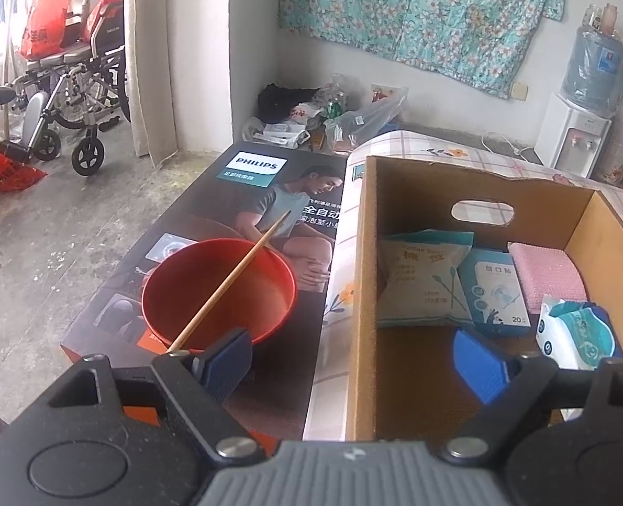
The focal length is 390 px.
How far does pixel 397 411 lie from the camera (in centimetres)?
29.4

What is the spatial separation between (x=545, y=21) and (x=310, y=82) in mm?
1220

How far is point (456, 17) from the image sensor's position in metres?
1.47

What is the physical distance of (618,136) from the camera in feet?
4.79

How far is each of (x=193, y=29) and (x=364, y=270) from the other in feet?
4.55

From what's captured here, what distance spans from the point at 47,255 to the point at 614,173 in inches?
101.32

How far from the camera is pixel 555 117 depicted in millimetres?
1537

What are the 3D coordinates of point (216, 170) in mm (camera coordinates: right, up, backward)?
(-172, 146, -677)

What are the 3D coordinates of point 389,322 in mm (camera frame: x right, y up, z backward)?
(70, -63, -346)

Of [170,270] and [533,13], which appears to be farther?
[533,13]

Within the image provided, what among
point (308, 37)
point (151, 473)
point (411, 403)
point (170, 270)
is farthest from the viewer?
point (308, 37)

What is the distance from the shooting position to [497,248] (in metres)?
0.44

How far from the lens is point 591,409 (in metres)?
0.06

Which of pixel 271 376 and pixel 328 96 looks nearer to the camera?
pixel 271 376

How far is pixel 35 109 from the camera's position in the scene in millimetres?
1141

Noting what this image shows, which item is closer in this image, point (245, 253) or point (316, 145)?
point (245, 253)

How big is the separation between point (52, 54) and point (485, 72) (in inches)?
79.83

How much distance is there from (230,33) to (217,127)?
404mm

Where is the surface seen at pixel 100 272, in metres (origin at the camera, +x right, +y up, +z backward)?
(-0.645, -0.061, -1.068)

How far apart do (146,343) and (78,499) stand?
0.40m

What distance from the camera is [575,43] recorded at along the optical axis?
1.30 m

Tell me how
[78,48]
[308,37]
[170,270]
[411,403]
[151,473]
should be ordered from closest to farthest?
[151,473]
[411,403]
[170,270]
[78,48]
[308,37]

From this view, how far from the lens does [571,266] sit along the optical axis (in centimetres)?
38.9
